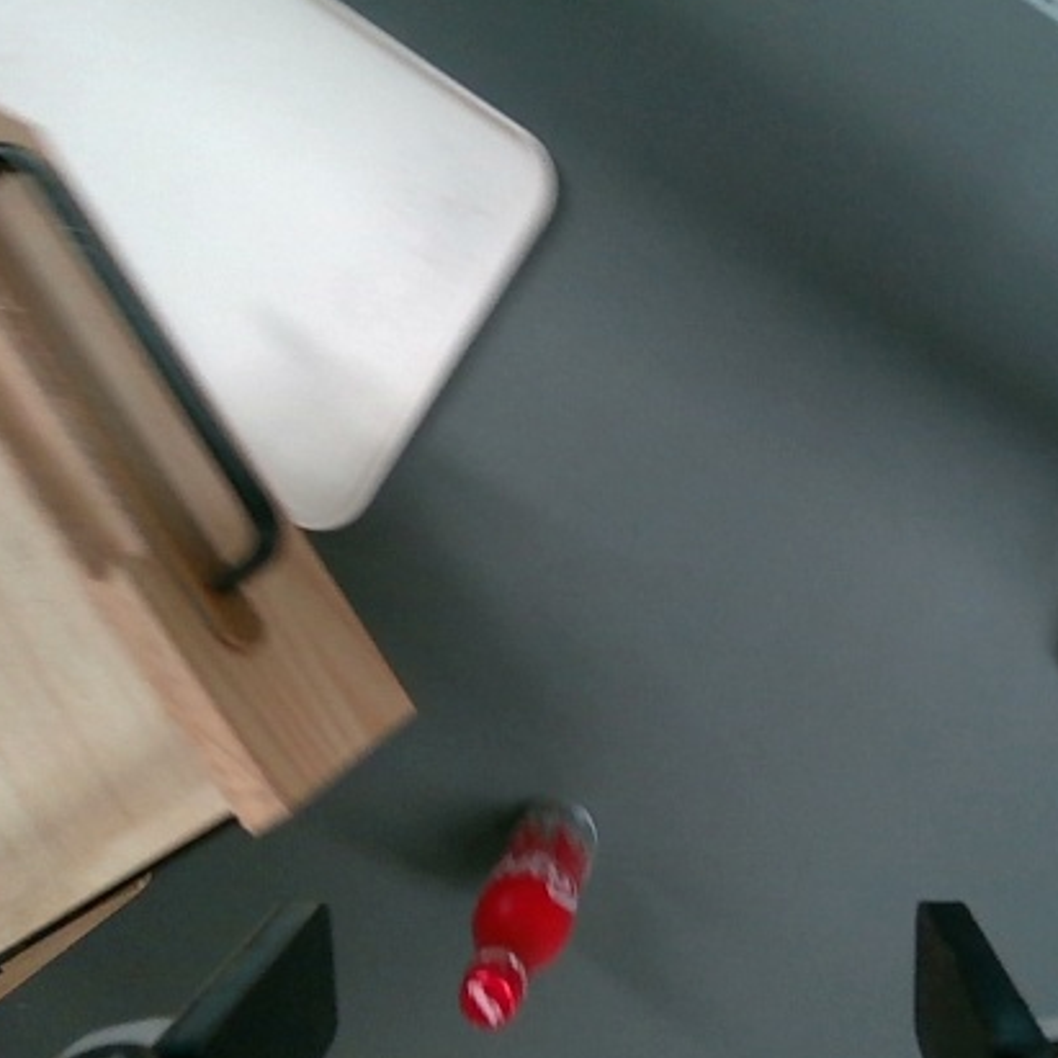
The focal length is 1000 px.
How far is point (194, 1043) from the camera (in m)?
0.11
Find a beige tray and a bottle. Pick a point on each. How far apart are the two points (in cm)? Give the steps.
Beige tray: at (276, 196), depth ≈ 57.7 cm
Bottle: at (523, 912), depth ≈ 50.5 cm
Gap in the image plane ≈ 42.4 cm
Depth gap = 57.7 - 50.5 = 7.2 cm
Total distance = sqrt(gap in the image plane^2 + depth gap^2) = sqrt(42.4^2 + 7.2^2) = 43.0 cm
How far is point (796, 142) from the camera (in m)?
0.56
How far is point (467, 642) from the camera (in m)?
0.62
